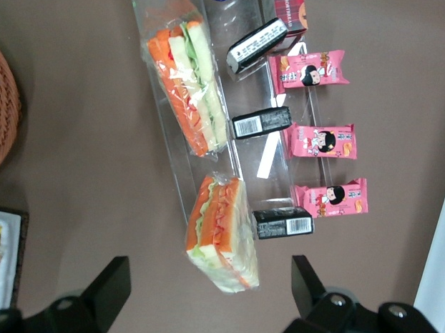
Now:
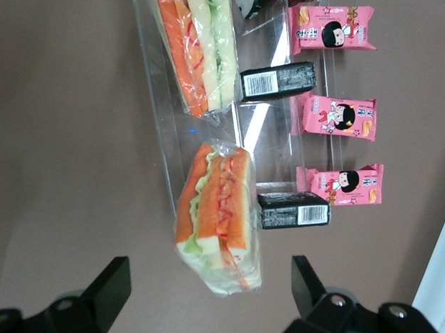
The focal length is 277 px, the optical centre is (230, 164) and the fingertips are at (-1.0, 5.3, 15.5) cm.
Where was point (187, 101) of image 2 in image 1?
[192, 146]
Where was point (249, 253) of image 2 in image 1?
[236, 256]
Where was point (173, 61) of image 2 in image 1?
[179, 121]
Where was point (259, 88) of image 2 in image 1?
[247, 129]
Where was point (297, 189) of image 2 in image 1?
[292, 203]
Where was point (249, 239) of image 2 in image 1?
[235, 245]
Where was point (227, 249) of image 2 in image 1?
[220, 253]
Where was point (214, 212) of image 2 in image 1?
[212, 228]
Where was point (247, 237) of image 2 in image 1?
[234, 244]
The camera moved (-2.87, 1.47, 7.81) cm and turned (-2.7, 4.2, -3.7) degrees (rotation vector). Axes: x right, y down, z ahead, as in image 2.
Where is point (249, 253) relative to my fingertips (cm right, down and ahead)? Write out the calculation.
Match in image 1: (236, 256)
Lens distortion: small
With the camera's turn undone = (236, 256) rotated by (2.7, -4.2, 3.7) degrees = (210, 241)
Shift in x = 210 - 249 = -39 px
Pixels from centre = 210 - 230 = -20 px
Depth = (focal length × move right - pixels from centre × move ahead) / shift = (277 × (-2.87) - (-20) × 7.81) / (-39) = (-794.99 - (-156.2)) / (-39) = -638.79 / (-39) = 16.4 cm
Right of the camera = (x - centre x) × depth / focal length = (249 - 230) × 16.4 / 277 = 1.1 cm
Down from the camera = (y - centre y) × depth / focal length = (253 - 164) × 16.4 / 277 = 5.3 cm
From the fingertips = (right, down, depth) - fingertips = (1.1, 5.3, 16.4) - (-1.0, 5.3, 15.5) = (2.1, 0.0, 0.9) cm
Between the fingers? maybe
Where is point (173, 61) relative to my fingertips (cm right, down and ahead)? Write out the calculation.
Match in image 1: (179, 121)
Lens distortion: small
With the camera's turn undone = (179, 121) rotated by (2.7, -4.2, 3.7) degrees = (161, 103)
Shift in y = 103 - 61 = 42 px
Pixels from centre = 103 - 164 = -61 px
Depth = (focal length × move down - pixels from centre × move ahead) / shift = (277 × 1.47 - (-61) × 7.81) / 42 = (407.19 - (-476.41)) / 42 = 883.6 / 42 = 21.0 cm
Right of the camera = (x - centre x) × depth / focal length = (173 - 230) × 21.0 / 277 = -4.3 cm
Down from the camera = (y - centre y) × depth / focal length = (61 - 164) × 21.0 / 277 = -7.8 cm
From the fingertips = (right, down, depth) - fingertips = (-4.3, -7.8, 21.0) - (-1.0, 5.3, 15.5) = (-3.3, -13.1, 5.5) cm
Between the fingers? no
